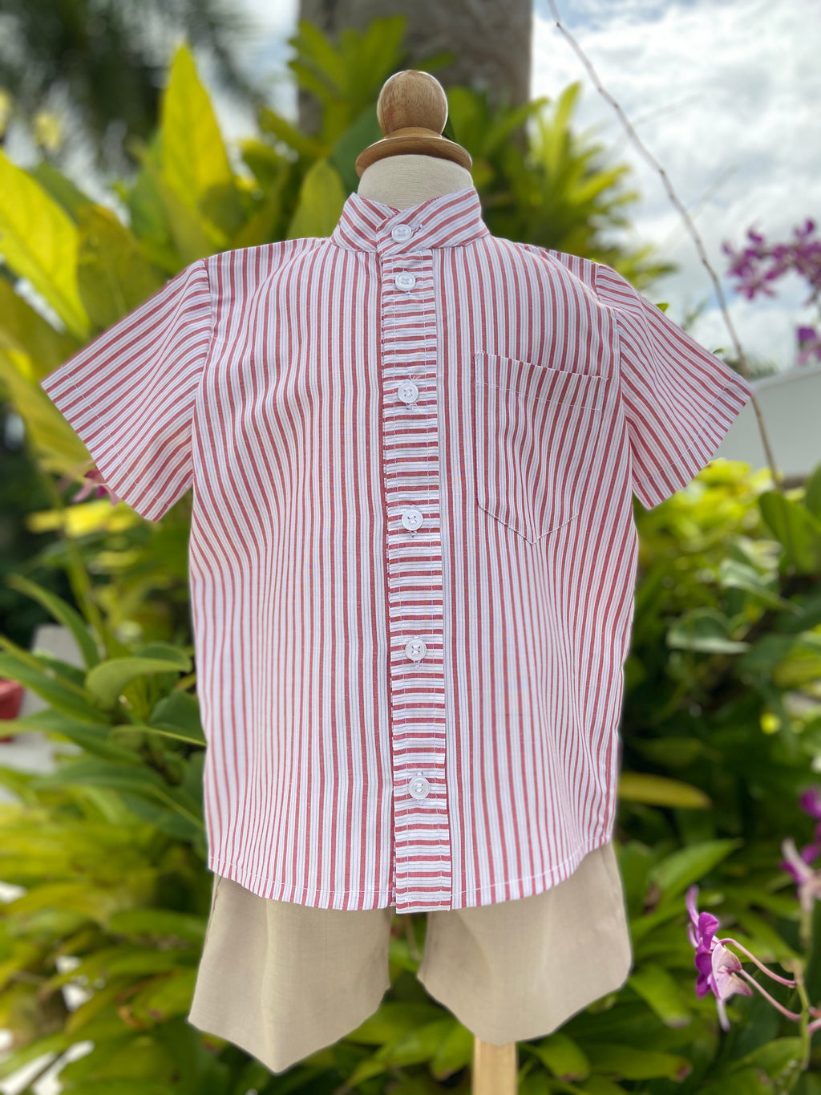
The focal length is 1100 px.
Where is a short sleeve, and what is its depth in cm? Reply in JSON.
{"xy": [141, 392], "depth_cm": 60.7}
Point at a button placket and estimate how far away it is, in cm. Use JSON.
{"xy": [413, 575], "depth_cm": 54.5}
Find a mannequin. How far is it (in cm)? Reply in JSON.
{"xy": [403, 195], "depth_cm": 59.2}
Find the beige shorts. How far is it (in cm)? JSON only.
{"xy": [461, 965], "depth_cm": 63.8}
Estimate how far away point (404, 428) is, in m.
0.554
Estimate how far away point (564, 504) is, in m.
0.597
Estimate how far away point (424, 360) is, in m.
0.561
